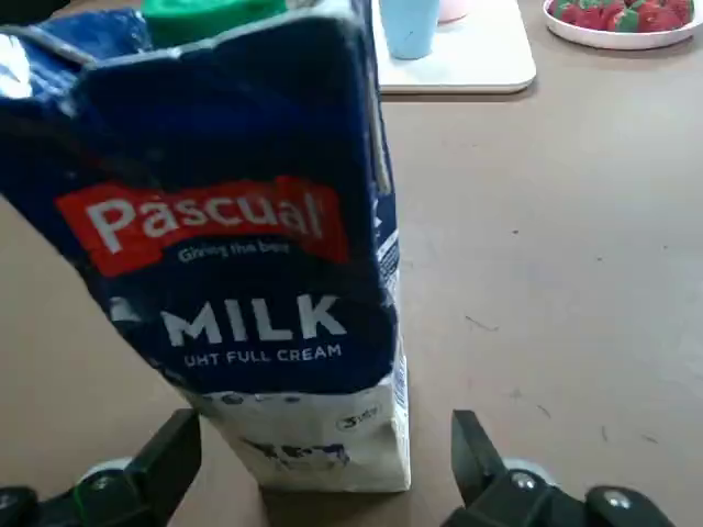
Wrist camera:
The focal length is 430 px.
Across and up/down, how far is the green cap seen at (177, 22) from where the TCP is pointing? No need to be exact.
left: 0.03 m, up: 0.11 m
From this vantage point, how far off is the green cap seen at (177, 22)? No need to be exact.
0.08 m
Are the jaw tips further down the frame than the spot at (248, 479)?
no
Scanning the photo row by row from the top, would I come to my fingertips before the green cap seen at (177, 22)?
no
